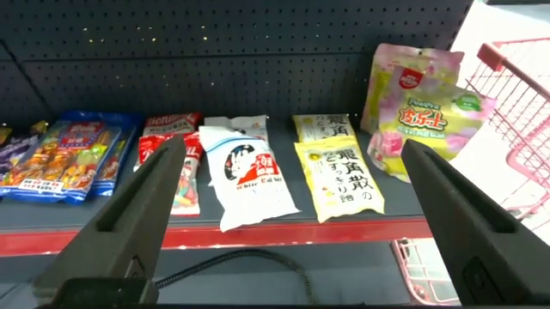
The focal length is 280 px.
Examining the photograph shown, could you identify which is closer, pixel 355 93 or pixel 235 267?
pixel 355 93

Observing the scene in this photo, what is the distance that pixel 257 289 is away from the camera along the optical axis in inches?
29.04

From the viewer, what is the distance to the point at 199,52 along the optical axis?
535 millimetres

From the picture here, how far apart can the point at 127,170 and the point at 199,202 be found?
6.58 inches

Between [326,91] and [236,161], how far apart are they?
0.27 metres

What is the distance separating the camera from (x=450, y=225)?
0.10 m

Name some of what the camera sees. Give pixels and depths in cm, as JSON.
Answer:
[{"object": "white bag", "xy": [249, 172], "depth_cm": 47.8}, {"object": "yellow bag", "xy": [339, 175], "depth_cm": 50.7}]

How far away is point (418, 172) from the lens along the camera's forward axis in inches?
4.61

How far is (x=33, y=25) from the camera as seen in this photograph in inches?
19.10

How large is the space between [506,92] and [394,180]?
0.781 ft

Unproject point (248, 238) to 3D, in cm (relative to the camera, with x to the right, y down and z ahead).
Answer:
(-4.3, 12.7, 45.5)

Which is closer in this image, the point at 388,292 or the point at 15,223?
the point at 15,223

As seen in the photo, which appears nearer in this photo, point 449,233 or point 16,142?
point 449,233

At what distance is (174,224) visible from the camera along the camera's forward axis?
1.471 feet

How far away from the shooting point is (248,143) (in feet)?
1.62

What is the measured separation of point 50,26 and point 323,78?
510 mm

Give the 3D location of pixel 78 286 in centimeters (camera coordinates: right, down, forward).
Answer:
(-4.4, 2.9, 6.3)

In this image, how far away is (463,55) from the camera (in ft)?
1.73
